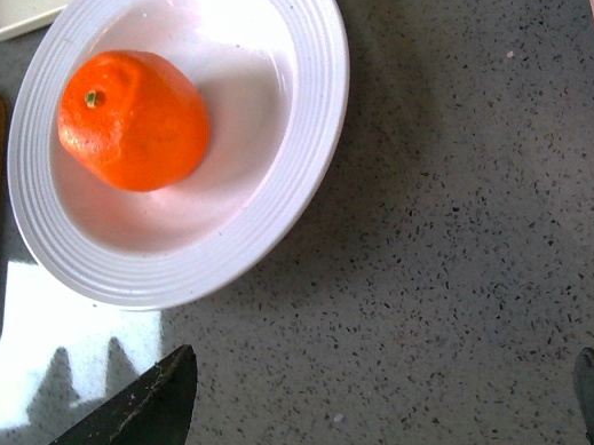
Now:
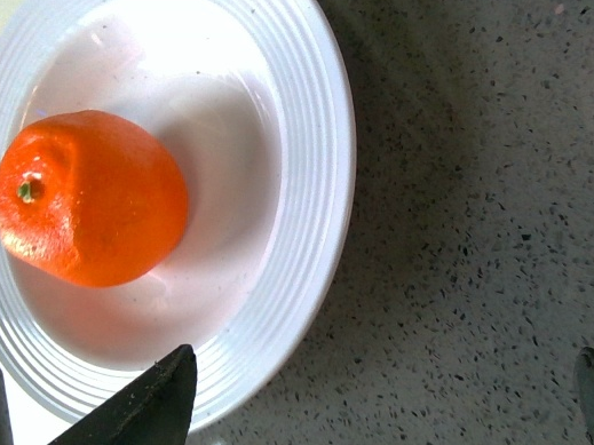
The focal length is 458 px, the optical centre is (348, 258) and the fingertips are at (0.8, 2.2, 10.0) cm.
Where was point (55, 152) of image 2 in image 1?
[121, 74]
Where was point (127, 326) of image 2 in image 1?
[137, 228]
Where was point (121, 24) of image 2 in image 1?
out of view
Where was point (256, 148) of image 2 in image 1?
[271, 111]
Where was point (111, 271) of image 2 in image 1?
[140, 174]
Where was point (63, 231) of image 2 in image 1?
[113, 133]
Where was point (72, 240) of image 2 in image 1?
[119, 141]
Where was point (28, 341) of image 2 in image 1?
[51, 222]
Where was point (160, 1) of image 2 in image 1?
out of view
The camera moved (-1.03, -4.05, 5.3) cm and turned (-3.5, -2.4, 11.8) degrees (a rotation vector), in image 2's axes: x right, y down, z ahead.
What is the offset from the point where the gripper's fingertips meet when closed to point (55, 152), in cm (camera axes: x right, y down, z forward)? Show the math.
In image 1: (121, 74)
Lens distortion: small
Without the rotation = (121, 74) rotated by (3.5, 2.4, -11.8) degrees = (104, 94)
Parallax in y = 94 - 152 = -58 px
Pixels from centre = 94 - 258 = -164 px
Depth = (focal length * move down - pixels from centre * move ahead) / parallax = (458 * (-4.05) - (-164) * 5.3) / (-58) = (-1854.9 - (-869.2)) / (-58) = -985.7 / (-58) = 17.0 cm
Right of the camera ≈ -11.1 cm
Down from the camera ≈ -4.0 cm
From the fingertips = (right, down, depth) - fingertips = (-11.1, -4.0, 17.0) - (0.8, 2.2, 10.0) = (-11.9, -6.2, 7.0) cm
Between the fingers? no
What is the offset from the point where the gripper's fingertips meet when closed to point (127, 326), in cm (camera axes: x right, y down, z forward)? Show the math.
In image 1: (137, 228)
Lens distortion: small
Without the rotation = (137, 228) rotated by (3.5, 2.4, -11.8) degrees = (155, 242)
Parallax in y = 242 - 326 = -84 px
Pixels from centre = 242 - 258 = -16 px
Depth = (focal length * move down - pixels from centre * move ahead) / parallax = (458 * (-4.05) - (-16) * 5.3) / (-84) = (-1854.9 - (-84.8)) / (-84) = -1770.1 / (-84) = 21.1 cm
Right of the camera = (x - centre x) * depth / focal length = (127 - 348) * 21.1 / 458 = -10.2 cm
Down from the camera = (y - centre y) * depth / focal length = (326 - 258) * 21.1 / 458 = 3.1 cm
From the fingertips = (right, down, depth) - fingertips = (-10.2, 3.1, 21.1) - (0.8, 2.2, 10.0) = (-11.0, 0.9, 11.1) cm
Between the fingers? no
